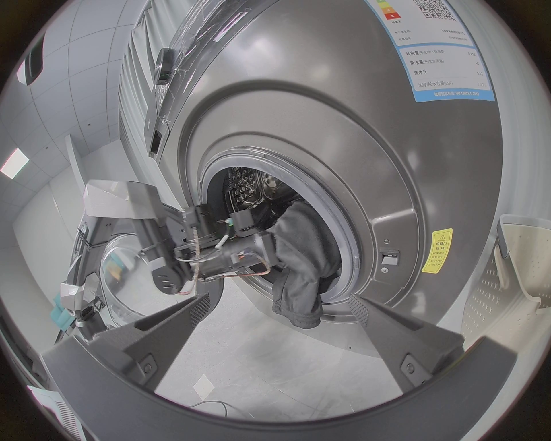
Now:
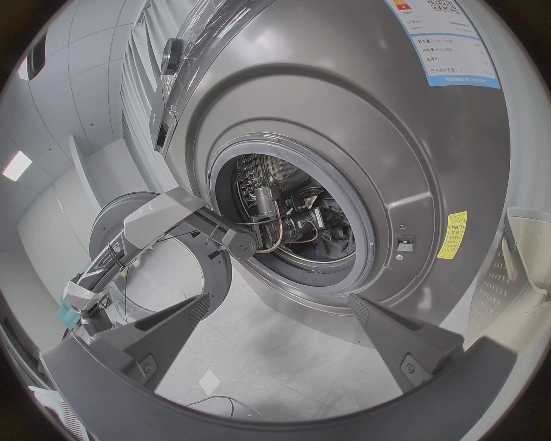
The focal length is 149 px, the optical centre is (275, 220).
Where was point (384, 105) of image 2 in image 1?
[369, 122]
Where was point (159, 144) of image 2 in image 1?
[153, 150]
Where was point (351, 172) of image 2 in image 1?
[335, 188]
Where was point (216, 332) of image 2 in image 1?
[209, 336]
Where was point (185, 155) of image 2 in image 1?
[178, 163]
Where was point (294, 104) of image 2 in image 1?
[280, 120]
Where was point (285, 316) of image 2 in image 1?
[278, 322]
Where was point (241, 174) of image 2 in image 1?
[233, 182]
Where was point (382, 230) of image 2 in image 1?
[366, 245]
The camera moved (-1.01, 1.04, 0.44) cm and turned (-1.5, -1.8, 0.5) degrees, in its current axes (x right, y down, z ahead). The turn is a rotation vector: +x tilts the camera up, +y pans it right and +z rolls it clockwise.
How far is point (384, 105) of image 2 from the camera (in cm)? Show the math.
In image 1: (369, 122)
Lens distortion: too large to triangulate
Estimated depth ≈ 7.2 cm
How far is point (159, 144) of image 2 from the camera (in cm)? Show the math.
In image 1: (153, 150)
Lens distortion: too large to triangulate
Estimated depth ≈ 29.6 cm
